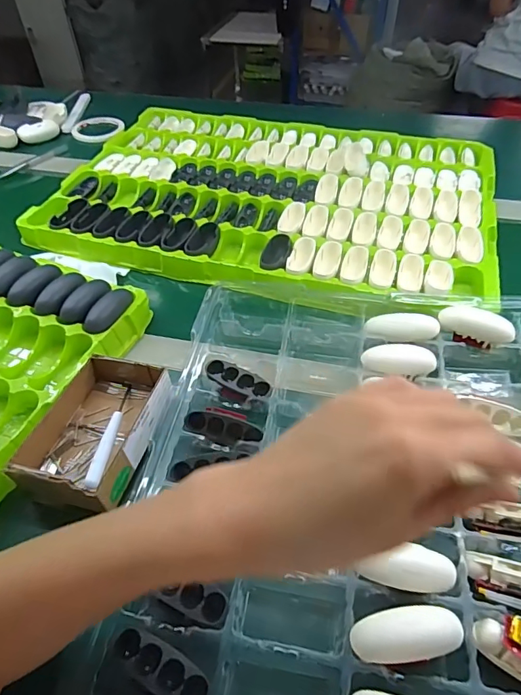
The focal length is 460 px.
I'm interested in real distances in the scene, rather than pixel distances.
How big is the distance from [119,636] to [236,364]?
0.223 meters

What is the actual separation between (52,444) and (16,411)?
4.7 cm

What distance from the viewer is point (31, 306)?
0.467 meters

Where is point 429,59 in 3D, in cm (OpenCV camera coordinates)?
(66.4, -113.1, 180.2)

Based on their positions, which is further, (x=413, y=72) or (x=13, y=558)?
(x=413, y=72)

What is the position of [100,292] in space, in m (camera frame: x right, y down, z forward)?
(-0.167, -0.057, 0.476)

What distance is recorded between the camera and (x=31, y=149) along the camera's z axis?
0.806 m

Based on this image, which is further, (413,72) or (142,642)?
(413,72)

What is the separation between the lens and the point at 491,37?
1.667 meters

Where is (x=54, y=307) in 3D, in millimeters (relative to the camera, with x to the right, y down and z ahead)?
(-209, -41, 467)

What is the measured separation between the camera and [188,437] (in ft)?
1.208

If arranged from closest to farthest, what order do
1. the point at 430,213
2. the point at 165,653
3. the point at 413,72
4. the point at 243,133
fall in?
the point at 165,653
the point at 430,213
the point at 243,133
the point at 413,72

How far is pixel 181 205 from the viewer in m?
0.636

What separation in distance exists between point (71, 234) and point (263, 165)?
0.296m

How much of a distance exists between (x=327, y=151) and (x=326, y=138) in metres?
0.047

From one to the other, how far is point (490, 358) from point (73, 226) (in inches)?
19.90

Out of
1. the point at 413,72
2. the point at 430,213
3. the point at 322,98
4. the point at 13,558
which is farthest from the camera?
the point at 322,98

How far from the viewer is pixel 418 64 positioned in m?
1.821

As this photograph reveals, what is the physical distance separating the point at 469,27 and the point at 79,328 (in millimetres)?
2224

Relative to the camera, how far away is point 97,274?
21.69 inches

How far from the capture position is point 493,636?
0.899ft

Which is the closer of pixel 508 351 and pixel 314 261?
pixel 508 351

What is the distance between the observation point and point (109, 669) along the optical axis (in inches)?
10.38
